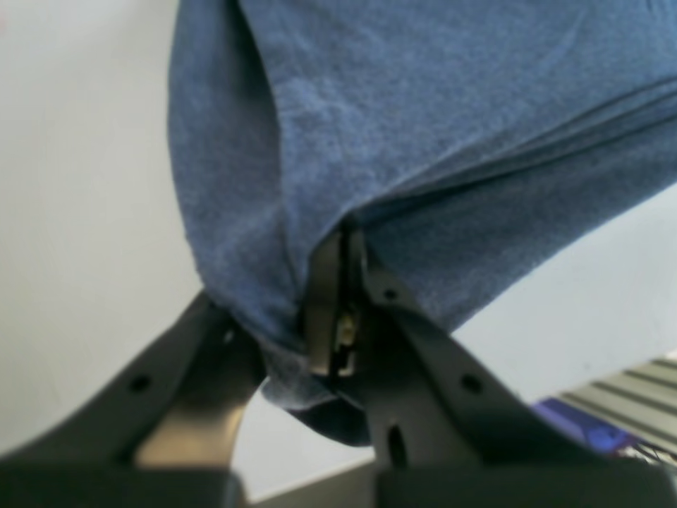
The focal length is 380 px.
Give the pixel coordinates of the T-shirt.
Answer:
(345,141)

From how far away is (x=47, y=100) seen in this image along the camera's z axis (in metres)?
0.23

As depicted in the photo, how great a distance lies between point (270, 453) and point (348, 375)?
0.18 meters

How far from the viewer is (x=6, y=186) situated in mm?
227

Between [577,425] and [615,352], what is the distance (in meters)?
0.19

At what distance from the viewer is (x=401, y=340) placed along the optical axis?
7.9 cm

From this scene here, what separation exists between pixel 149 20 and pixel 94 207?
0.417 feet

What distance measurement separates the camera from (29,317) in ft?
0.74

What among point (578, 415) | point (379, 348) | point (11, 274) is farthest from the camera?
point (578, 415)

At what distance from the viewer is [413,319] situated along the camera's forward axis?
0.08 m

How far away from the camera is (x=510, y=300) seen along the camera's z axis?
0.28 meters

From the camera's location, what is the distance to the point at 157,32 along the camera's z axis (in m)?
0.24

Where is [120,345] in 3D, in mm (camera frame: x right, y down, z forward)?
(-139, 58, 234)

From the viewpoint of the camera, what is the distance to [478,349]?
0.28m

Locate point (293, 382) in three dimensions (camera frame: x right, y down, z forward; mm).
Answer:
(-12, 35, 103)

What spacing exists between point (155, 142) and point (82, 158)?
0.05m

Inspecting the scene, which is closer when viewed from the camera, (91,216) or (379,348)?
(379,348)

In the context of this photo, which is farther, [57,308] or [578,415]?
[578,415]
